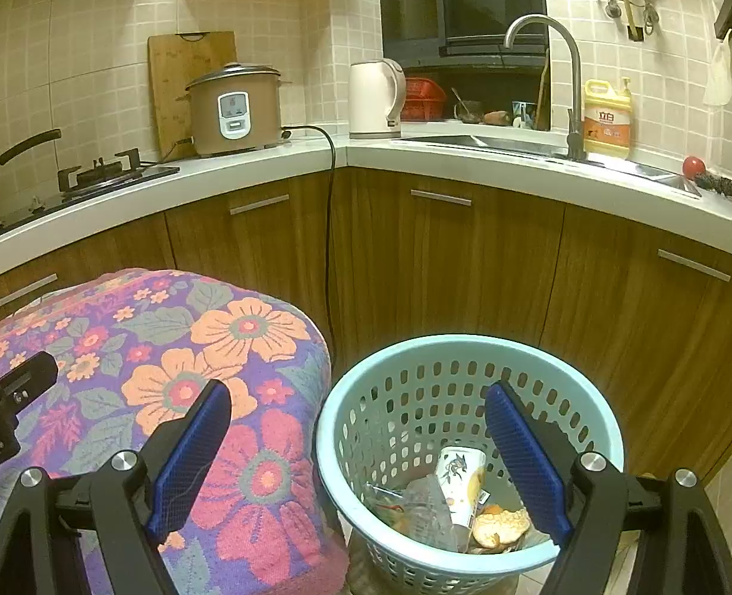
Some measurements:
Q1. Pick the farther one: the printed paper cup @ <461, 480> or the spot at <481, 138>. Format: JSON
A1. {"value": "spot at <481, 138>"}

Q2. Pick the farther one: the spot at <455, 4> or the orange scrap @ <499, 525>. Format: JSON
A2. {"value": "spot at <455, 4>"}

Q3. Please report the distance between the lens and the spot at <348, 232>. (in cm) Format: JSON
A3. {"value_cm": 90.6}

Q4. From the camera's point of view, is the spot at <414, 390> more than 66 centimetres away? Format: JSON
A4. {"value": false}

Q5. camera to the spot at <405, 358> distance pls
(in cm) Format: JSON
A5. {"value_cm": 38.8}

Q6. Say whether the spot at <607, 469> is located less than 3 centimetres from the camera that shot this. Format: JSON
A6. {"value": false}

